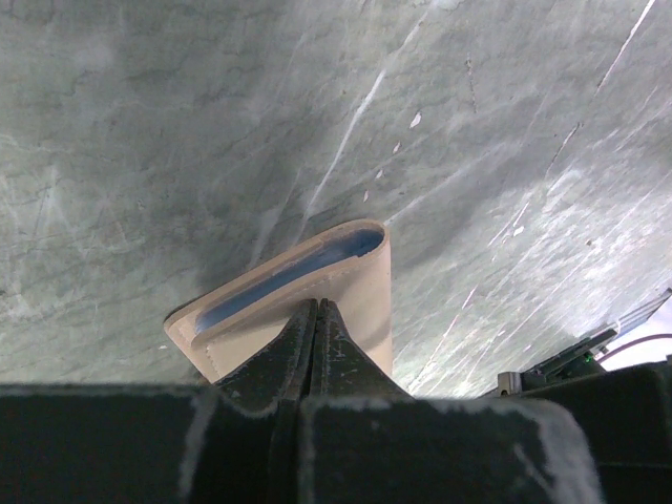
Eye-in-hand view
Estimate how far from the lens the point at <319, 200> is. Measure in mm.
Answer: roughly 145 mm
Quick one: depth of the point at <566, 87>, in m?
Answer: roughly 0.177 m
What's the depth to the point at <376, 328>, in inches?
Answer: roughly 7.1 in
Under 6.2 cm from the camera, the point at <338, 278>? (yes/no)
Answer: no
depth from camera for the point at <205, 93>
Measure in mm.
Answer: roughly 102 mm
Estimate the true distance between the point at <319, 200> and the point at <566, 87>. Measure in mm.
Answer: roughly 112 mm
